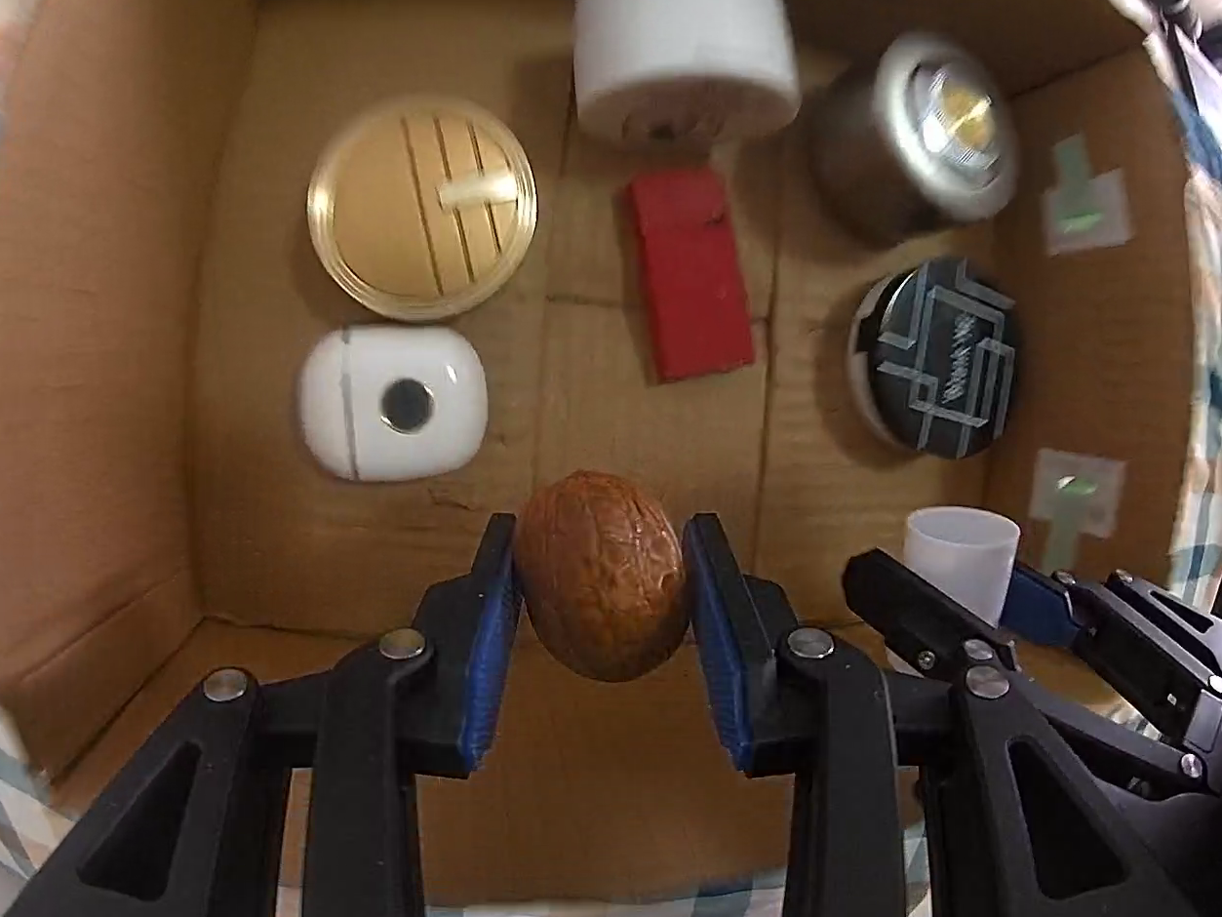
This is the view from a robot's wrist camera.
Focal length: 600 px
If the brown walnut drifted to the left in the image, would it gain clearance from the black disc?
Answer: yes
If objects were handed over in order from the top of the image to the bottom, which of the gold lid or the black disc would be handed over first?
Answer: the gold lid
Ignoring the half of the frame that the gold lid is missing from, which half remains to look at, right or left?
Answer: left
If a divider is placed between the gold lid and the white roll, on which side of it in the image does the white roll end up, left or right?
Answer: right
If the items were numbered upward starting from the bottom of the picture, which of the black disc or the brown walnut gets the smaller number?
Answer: the brown walnut
